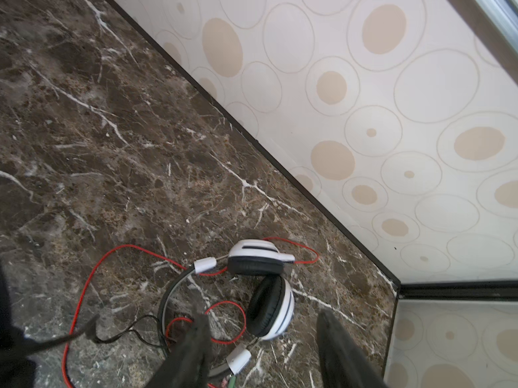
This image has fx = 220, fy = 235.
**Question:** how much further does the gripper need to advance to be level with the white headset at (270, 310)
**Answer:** 17.1 centimeters

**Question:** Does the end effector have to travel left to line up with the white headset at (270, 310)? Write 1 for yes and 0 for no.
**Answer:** 0

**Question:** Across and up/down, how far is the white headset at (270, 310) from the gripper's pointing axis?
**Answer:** right: 1.1 centimeters, down: 21.4 centimeters

